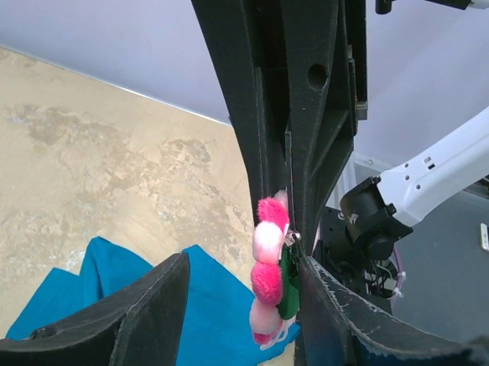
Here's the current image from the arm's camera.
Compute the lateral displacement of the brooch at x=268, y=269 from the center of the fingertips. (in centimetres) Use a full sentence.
The left-right offset of the brooch at x=268, y=269 with respect to the end effector is 1.0 cm right.
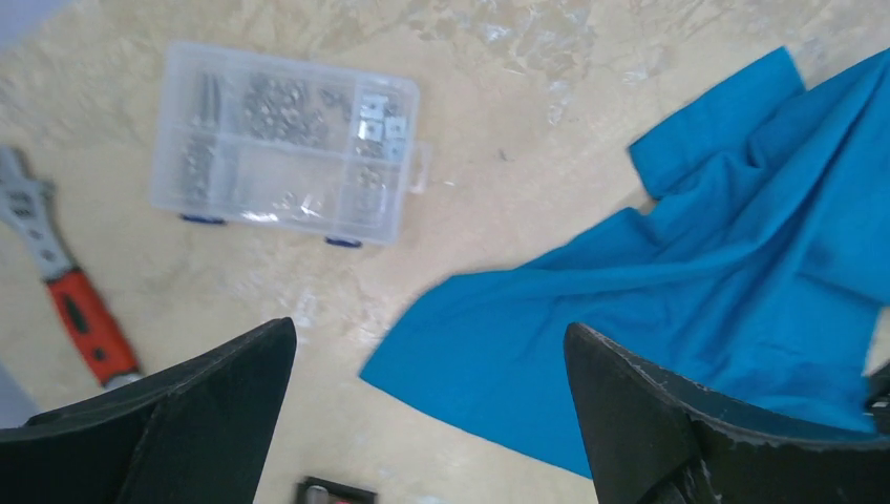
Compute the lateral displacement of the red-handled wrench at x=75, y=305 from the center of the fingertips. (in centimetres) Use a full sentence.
The left-right offset of the red-handled wrench at x=75, y=305 with respect to the end effector is 31.9 cm left.
